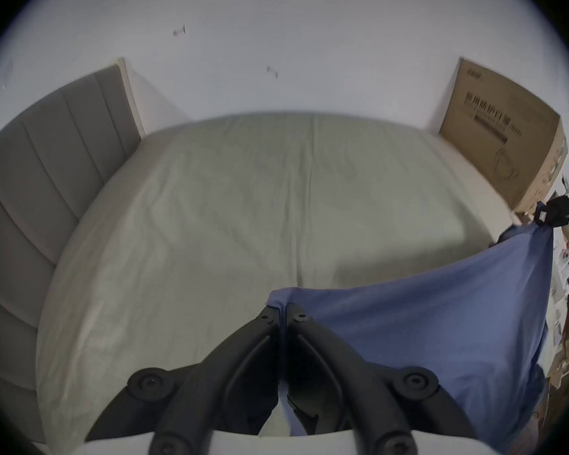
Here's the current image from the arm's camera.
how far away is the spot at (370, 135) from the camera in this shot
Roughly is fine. 22 inches
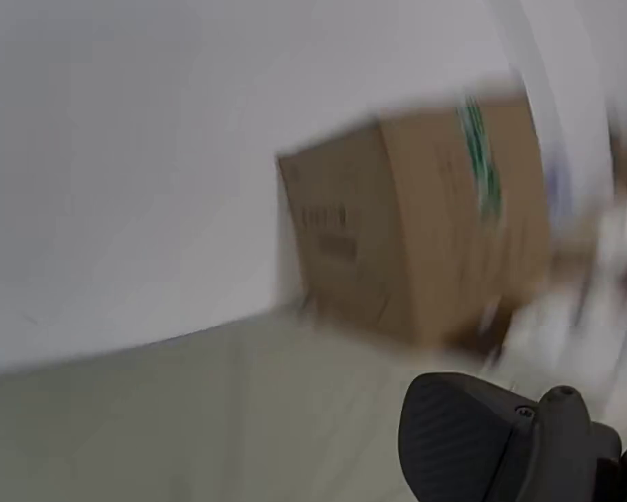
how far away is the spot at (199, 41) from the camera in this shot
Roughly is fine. 45 inches
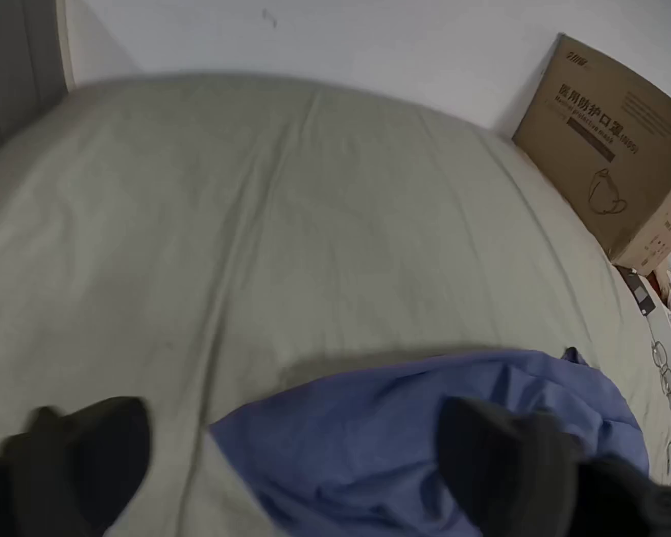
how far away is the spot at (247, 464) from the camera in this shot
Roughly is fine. 6 inches
